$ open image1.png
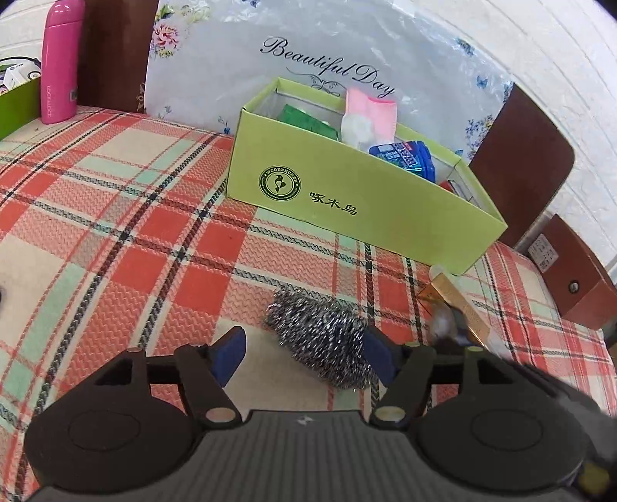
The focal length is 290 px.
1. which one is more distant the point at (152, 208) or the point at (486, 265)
point at (486, 265)
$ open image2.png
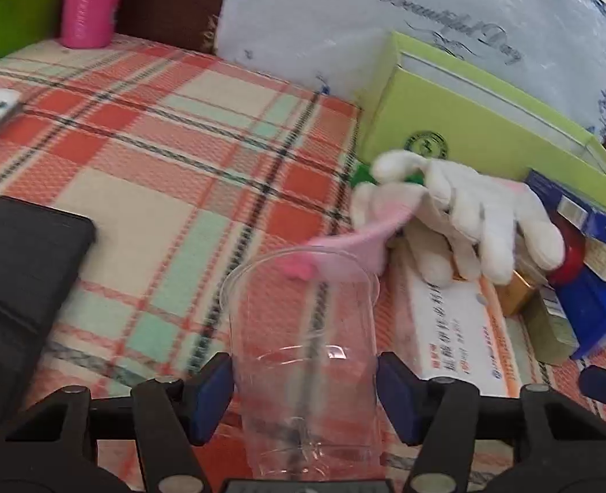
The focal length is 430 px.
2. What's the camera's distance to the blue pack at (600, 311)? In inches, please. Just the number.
9.4
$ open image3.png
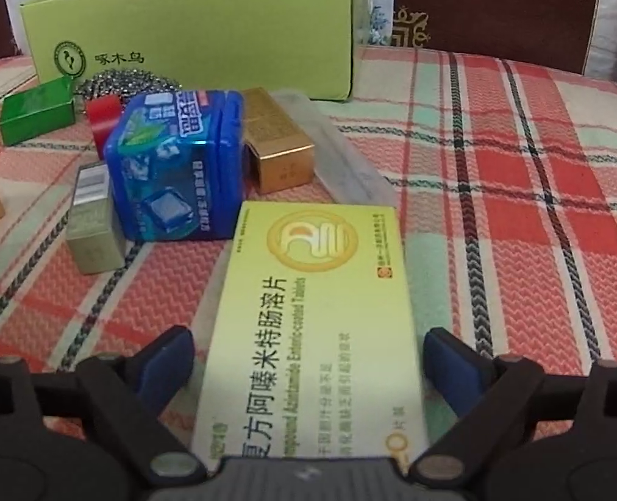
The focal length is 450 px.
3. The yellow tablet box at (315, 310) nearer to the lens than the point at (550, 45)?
Yep.
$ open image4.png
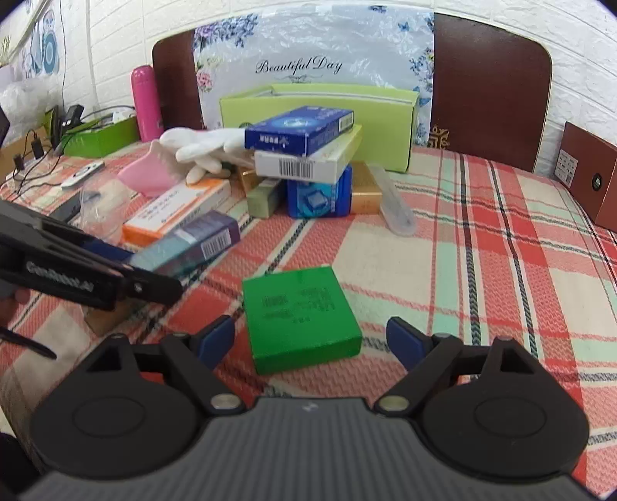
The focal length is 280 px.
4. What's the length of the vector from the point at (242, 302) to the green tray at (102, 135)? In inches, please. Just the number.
24.2
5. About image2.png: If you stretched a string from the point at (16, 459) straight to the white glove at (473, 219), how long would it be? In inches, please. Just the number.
8.3
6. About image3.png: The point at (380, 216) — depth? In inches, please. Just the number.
6.9
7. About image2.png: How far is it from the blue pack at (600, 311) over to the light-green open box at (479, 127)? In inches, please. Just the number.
6.5
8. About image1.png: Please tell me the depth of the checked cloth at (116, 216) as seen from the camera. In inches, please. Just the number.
7.8
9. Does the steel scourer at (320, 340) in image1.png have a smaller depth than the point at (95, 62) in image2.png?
Yep.
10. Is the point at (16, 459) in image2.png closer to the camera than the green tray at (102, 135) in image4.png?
Yep.
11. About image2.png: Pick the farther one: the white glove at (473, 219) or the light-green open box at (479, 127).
light-green open box
